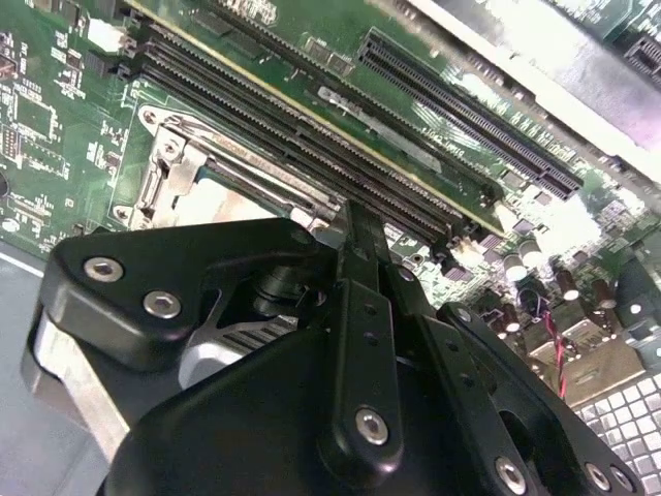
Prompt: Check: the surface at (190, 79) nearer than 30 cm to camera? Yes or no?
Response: yes

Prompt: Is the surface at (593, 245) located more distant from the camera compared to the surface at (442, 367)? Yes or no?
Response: yes

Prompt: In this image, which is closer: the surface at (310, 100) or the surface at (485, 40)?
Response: The surface at (485, 40) sits closer.

